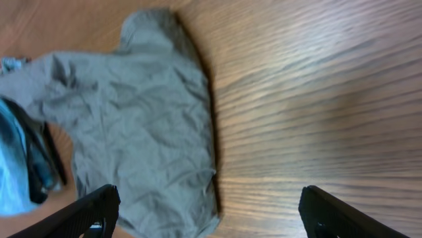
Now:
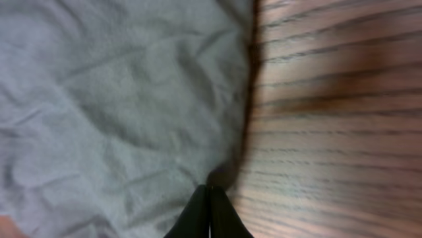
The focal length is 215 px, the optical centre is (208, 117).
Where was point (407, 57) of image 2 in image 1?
[285, 107]
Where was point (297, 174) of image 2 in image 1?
[260, 164]
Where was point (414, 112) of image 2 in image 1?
[294, 127]
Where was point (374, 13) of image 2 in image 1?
[270, 93]
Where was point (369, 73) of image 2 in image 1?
[275, 114]
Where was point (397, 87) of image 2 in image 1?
[286, 118]
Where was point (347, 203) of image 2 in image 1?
[285, 174]
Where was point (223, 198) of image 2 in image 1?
on the gripper
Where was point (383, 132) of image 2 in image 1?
[287, 137]
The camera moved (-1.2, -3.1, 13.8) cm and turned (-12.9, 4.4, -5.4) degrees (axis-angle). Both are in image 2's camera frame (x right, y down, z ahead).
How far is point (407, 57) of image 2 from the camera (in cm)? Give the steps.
Match in image 1: (285, 107)
Lens distortion: small
Without the rotation = (285, 107) rotated by (12.9, -4.4, 5.4) degrees = (272, 65)
Parallax in x = 272 - 407 = -135 px
Pixels from centre = 272 - 208 = 64 px
Depth = (focal length * move right - pixels from centre * move ahead) / parallax = (215 * (-1.2) - 64 * 13.8) / (-135) = (-258 - 883.2) / (-135) = -1141.2 / (-135) = 8.5 cm
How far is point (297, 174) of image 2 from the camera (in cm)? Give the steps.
Match in image 1: (260, 164)
Lens distortion: small
Without the rotation = (260, 164) rotated by (12.9, -4.4, 5.4) degrees = (239, 118)
Parallax in x = 239 - 297 = -58 px
Pixels from centre = 239 - 208 = 31 px
Depth = (focal length * move right - pixels from centre * move ahead) / parallax = (215 * (-1.2) - 31 * 13.8) / (-58) = (-258 - 427.8) / (-58) = -685.8 / (-58) = 11.8 cm
